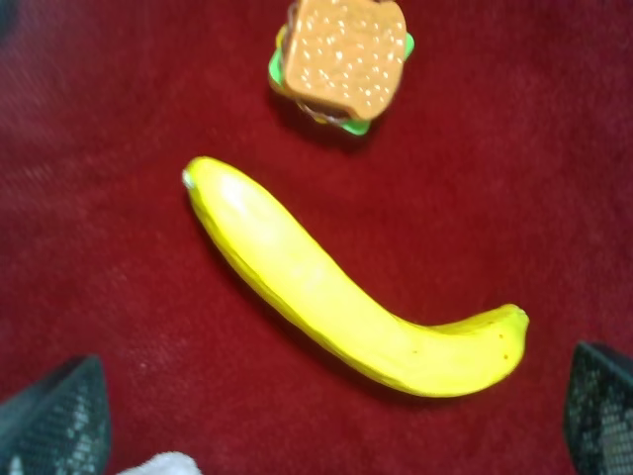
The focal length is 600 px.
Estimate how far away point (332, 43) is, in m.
0.26
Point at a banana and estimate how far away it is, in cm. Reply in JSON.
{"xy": [458, 358], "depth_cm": 28.1}
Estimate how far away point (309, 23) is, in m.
0.26
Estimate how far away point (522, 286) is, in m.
0.33
